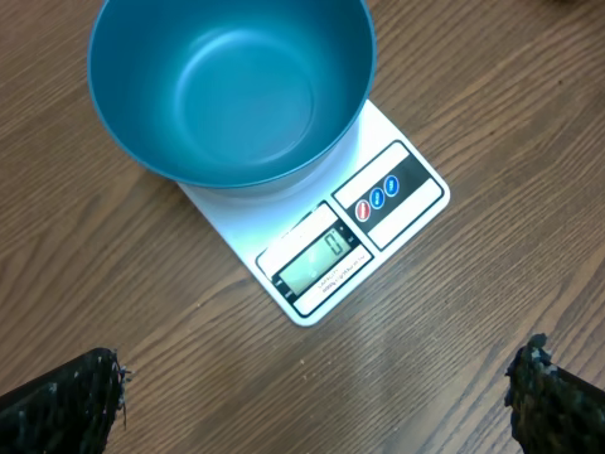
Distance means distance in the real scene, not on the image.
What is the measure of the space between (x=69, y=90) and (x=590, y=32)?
451 millimetres

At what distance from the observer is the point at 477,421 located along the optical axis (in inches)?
11.16

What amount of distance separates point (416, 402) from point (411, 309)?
6.6cm

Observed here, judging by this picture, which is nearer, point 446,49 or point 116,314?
point 116,314

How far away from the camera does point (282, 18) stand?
0.982ft

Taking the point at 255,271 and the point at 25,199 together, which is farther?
the point at 25,199

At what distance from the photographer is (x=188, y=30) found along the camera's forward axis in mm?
296

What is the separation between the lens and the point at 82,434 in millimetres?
84

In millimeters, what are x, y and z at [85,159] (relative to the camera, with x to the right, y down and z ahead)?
(-177, -55, 341)

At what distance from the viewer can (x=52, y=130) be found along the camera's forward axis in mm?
348

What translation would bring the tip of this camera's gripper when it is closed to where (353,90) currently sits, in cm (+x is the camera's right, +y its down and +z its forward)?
(2.9, -12.1, 16.5)

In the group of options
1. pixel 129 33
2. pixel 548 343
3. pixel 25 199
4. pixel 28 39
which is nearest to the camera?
pixel 129 33

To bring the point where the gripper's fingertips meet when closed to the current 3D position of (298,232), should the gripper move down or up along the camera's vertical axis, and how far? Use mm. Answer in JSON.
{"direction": "up", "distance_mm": 30}

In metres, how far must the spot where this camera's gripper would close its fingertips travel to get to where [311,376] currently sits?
0.214

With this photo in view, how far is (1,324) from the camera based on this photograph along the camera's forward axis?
1.037ft

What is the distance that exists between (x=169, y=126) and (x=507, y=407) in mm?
312

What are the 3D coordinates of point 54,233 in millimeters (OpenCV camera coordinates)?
(-194, 6, 329)

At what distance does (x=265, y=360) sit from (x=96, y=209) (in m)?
0.178

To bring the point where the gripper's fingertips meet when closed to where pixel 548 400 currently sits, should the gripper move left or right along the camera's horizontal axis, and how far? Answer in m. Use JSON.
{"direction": "right", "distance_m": 0.046}

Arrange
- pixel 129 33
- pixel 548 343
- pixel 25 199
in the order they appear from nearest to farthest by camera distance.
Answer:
pixel 129 33 → pixel 548 343 → pixel 25 199

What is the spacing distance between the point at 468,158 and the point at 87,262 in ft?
1.018

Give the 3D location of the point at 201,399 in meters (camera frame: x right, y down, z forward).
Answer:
(-0.073, 0.124, 0.297)

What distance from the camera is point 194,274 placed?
0.315 metres

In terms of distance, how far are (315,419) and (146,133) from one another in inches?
8.98

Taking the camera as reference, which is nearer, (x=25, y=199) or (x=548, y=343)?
(x=548, y=343)

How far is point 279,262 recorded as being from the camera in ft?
0.965

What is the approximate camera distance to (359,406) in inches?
11.41
